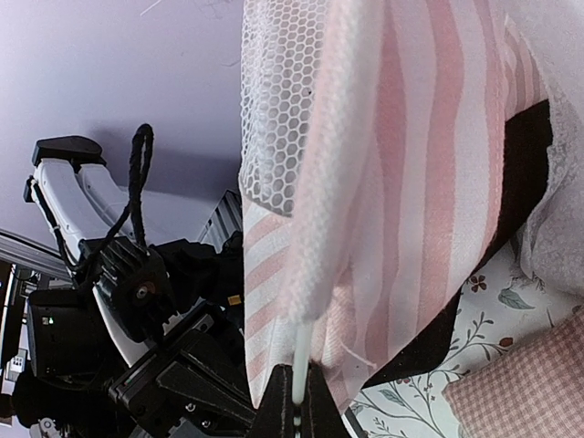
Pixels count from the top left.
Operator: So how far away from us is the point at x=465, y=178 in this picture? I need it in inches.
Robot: 4
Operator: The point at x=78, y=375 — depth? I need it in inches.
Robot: 7
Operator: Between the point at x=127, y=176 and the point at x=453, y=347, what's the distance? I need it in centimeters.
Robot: 55
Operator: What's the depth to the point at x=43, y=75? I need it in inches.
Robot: 14
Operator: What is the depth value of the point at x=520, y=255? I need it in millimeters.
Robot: 200
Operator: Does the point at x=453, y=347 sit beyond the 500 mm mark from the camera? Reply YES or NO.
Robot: NO
